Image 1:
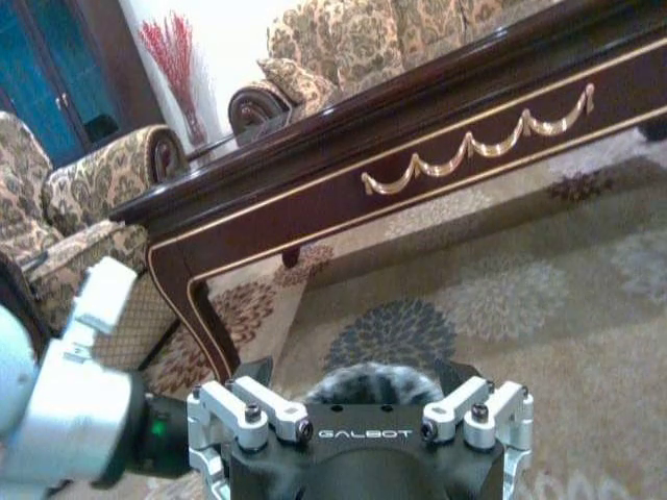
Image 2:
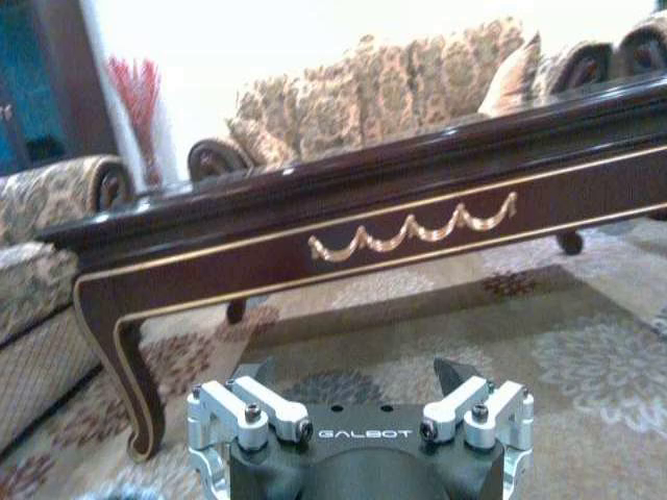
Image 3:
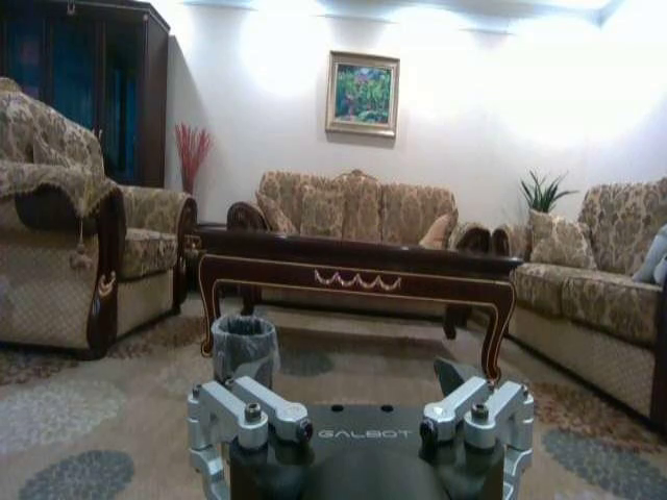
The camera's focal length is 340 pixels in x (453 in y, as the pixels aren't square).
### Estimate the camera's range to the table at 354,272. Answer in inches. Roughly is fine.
Maybe 69 inches.

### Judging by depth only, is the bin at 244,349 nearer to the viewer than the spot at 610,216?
Yes

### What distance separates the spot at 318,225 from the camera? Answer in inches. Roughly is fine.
Approximately 127 inches.

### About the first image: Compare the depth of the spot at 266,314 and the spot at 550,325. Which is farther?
Farther: the spot at 266,314

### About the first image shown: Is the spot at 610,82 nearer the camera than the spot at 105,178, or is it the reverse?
The spot at 610,82 is closer to the camera.

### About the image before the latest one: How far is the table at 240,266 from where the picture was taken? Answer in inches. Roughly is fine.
Around 31 inches.

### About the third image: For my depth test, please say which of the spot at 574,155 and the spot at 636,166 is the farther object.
The spot at 574,155 is deeper.

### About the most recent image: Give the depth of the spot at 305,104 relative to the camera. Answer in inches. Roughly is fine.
146 inches from the camera.

